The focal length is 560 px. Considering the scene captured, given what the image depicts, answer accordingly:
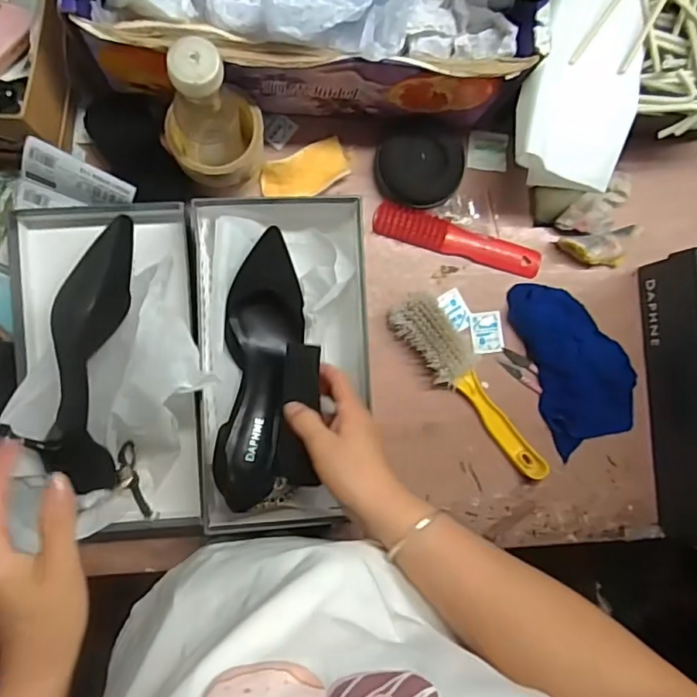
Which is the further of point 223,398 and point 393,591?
point 223,398

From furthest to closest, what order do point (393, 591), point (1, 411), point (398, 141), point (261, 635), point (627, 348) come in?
1. point (627, 348)
2. point (398, 141)
3. point (1, 411)
4. point (393, 591)
5. point (261, 635)

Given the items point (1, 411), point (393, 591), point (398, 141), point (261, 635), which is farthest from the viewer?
point (398, 141)

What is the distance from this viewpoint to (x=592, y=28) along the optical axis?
0.527 meters

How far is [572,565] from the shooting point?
3.084ft

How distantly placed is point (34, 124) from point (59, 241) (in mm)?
114

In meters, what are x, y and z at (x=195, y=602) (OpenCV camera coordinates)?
(-0.110, 0.181, 0.404)

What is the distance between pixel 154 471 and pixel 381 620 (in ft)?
0.983

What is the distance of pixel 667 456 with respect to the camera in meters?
0.626

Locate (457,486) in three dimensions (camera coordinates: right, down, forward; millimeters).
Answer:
(116, 147, 608)

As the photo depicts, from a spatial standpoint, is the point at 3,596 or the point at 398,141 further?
the point at 398,141

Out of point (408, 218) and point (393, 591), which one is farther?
point (408, 218)

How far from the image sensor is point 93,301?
0.469 m

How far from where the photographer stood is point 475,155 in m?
0.621

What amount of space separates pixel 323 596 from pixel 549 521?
35.6cm

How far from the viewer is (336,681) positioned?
0.940 feet

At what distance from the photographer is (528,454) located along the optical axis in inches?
24.03

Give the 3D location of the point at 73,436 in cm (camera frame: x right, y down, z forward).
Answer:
(-24.3, 7.7, 48.8)

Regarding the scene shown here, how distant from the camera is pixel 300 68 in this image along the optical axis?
0.469 metres

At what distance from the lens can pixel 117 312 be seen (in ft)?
1.623

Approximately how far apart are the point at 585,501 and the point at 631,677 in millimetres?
318

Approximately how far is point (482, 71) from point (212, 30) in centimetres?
23.0

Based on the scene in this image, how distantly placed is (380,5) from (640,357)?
455mm
